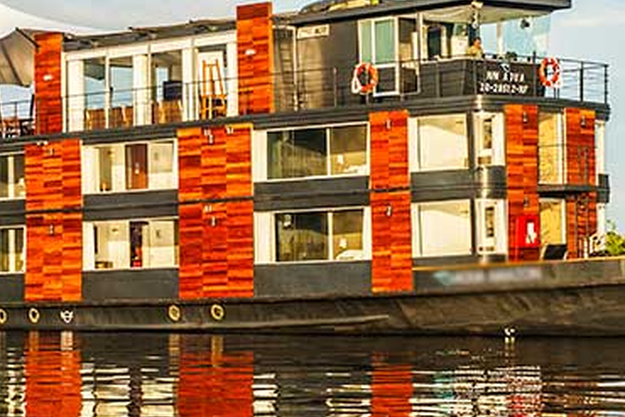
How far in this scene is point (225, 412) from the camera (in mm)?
18120

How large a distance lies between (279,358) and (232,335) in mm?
8736

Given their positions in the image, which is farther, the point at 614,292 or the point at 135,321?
the point at 135,321

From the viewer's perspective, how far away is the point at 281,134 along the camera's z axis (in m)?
37.2

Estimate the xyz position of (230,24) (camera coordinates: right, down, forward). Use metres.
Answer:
(-1.86, -4.19, 38.67)

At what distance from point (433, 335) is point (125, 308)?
8133 mm

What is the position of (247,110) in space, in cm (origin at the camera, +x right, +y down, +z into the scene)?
(-144, -217, 3772)

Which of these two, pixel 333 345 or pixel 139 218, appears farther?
pixel 139 218

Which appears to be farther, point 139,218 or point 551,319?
point 139,218

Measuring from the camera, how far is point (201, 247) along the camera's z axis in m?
38.0

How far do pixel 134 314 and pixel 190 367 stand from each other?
41.8 feet

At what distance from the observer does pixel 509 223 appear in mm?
34321

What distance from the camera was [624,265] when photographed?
1277 inches

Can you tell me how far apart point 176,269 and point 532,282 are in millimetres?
9151

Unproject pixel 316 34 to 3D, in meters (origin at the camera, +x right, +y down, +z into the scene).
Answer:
(0.10, -3.85, 37.71)

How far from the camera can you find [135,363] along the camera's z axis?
27667 millimetres

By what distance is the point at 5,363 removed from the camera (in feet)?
92.0

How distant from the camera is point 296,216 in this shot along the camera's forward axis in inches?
1457

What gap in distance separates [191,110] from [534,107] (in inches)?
333

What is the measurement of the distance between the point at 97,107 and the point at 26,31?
18.2 feet

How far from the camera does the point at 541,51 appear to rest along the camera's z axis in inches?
1469
